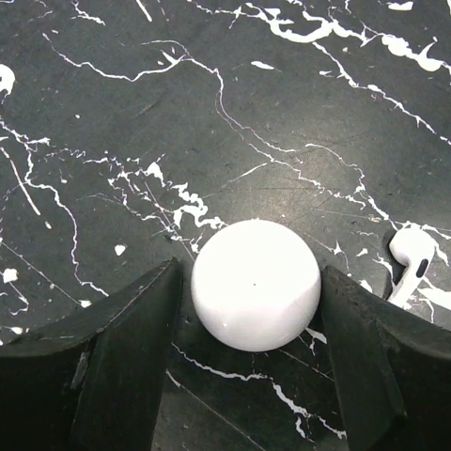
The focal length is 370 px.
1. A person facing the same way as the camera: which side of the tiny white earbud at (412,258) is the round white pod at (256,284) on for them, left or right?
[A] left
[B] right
A
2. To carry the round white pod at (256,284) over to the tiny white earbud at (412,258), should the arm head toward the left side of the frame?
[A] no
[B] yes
A
